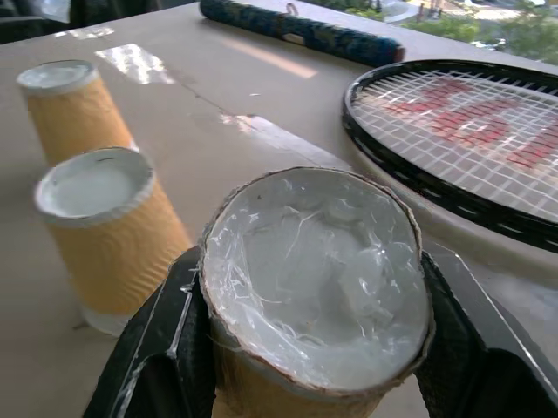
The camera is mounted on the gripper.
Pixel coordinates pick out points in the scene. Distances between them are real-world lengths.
Determine the distance from point x=528, y=195 to point x=472, y=155. A rough figure will do.
About 2 inches

What distance is the held cup at x=314, y=279 from the camera at? A rough figure will do.
About 3 inches

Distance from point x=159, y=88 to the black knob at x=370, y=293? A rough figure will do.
There isn't a black knob in this view.

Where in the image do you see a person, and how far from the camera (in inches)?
I'd need a view that shows the person, and this one doesn't.

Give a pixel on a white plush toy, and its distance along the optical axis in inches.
This image doesn't seem to have a white plush toy in it.

